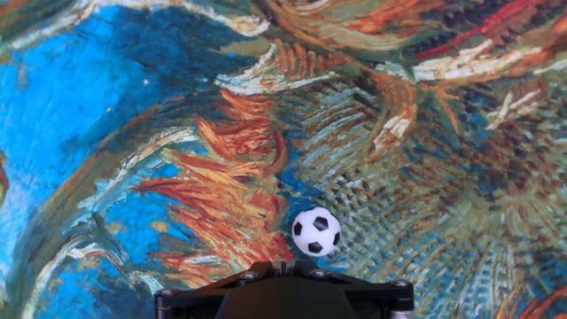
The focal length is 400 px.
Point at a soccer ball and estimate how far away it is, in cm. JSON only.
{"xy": [316, 232], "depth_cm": 27.6}
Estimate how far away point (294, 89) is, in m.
0.30
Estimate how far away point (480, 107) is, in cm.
30.2
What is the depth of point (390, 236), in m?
0.31
